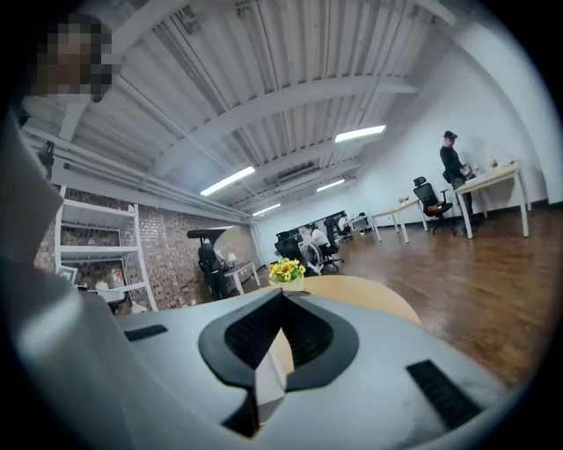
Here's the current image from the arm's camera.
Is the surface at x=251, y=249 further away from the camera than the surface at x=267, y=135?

yes

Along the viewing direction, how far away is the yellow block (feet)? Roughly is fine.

yellow block not visible

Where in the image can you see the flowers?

x=287, y=270

